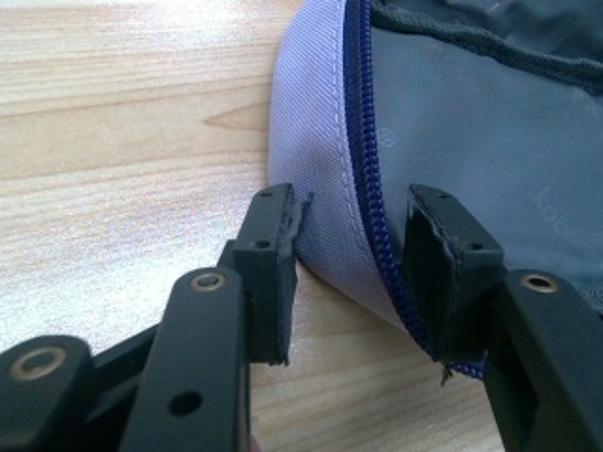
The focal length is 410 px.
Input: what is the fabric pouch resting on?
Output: it's resting on a light wood-grain surface.
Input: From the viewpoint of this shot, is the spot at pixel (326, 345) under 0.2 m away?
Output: yes
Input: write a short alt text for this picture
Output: black gripper at the edge of an open zippered pouch
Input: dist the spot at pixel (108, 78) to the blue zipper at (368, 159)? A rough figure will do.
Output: about 0.08 m
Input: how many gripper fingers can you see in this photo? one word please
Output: two
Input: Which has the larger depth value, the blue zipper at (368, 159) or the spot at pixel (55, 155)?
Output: the spot at pixel (55, 155)
